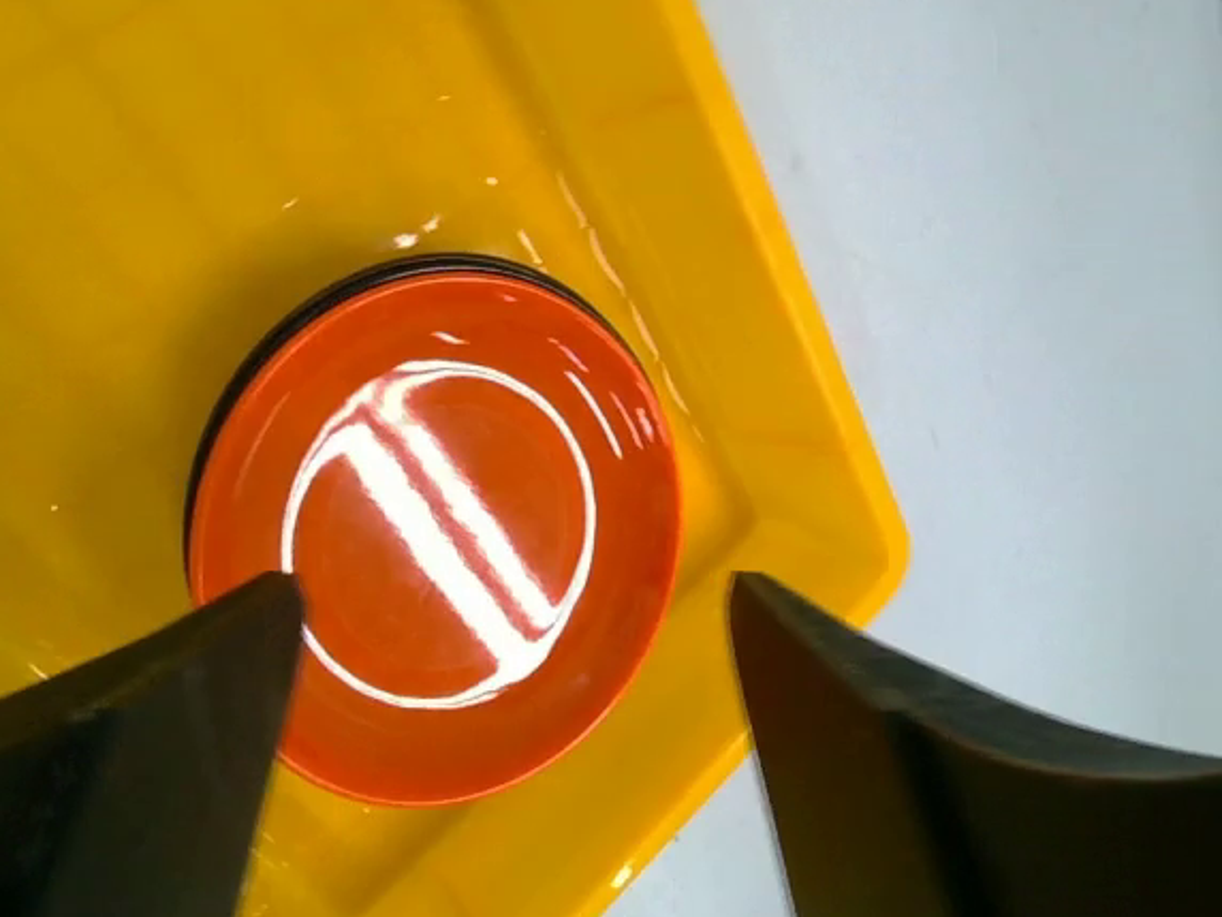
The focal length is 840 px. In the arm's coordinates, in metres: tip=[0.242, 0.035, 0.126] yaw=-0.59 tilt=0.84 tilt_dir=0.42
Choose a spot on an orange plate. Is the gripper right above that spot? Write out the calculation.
Orange plate: at (441, 447)
Where the gripper would land: (353, 498)
Offset right in the picture: about 0.026 m
Offset up in the picture: about 0.011 m
Picture right, in the arm's axes = (cos(yaw), sin(yaw)) = (cos(-0.59), sin(-0.59)) = (0.831, -0.556)
Picture up, in the arm's axes = (-sin(yaw), cos(yaw)) = (0.556, 0.831)
Move = offset right * picture right + offset up * picture up = 0.026 * (0.831, -0.556) + 0.011 * (0.556, 0.831) = (0.028, -0.005) m
New position = tip + move = (0.242, 0.035) + (0.028, -0.005) = (0.270, 0.030) m
Distance to move = sqrt(0.028^2 + (-0.005)^2) = 0.028 m
Lined up (within 0.02 m)? 0.028 >= 0.02, so no
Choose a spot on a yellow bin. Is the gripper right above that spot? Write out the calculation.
Yellow bin: at (114, 165)
Where the gripper would land: (353, 498)
Offset right in the picture: about -0.049 m
Offset up in the picture: about 0.085 m
Picture right, in the arm's axes = (cos(yaw), sin(yaw)) = (cos(-0.59), sin(-0.59)) = (0.831, -0.556)
Picture up, in the arm's axes = (-sin(yaw), cos(yaw)) = (0.556, 0.831)
Move = offset right * picture right + offset up * picture up = -0.049 * (0.831, -0.556) + 0.085 * (0.556, 0.831) = (0.007, 0.098) m
New position = tip + move = (0.242, 0.035) + (0.007, 0.098) = (0.249, 0.133) m
Distance to move = sqrt(0.007^2 + 0.098^2) = 0.098 m
Lined up (within 0.02 m)? 0.098 >= 0.02, so no
